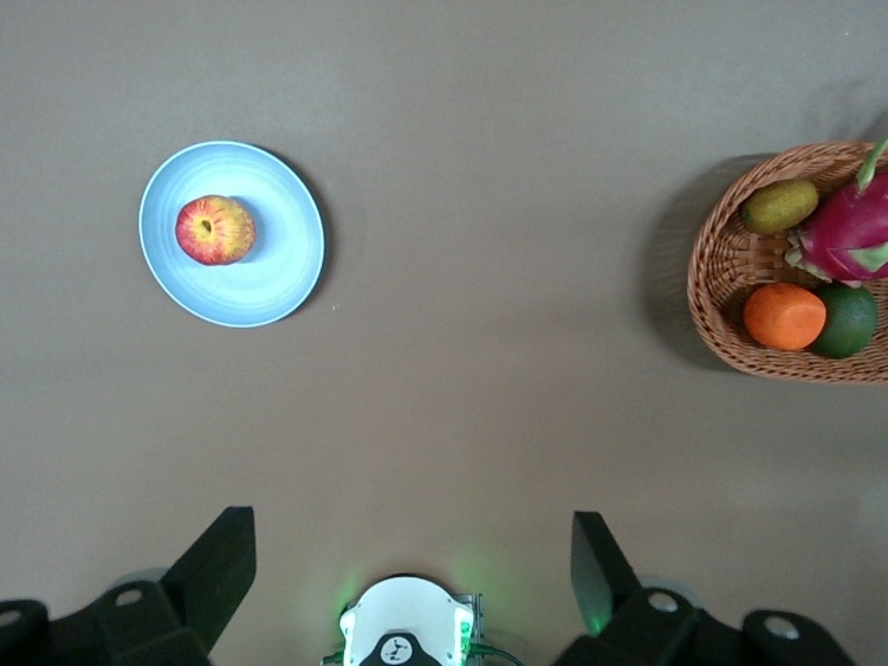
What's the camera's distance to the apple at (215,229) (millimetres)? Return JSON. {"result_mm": 534}
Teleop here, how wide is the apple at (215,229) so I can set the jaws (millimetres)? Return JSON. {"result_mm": 75}
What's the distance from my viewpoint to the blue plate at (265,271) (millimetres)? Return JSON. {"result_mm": 603}
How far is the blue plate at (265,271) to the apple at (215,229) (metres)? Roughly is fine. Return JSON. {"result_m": 0.08}
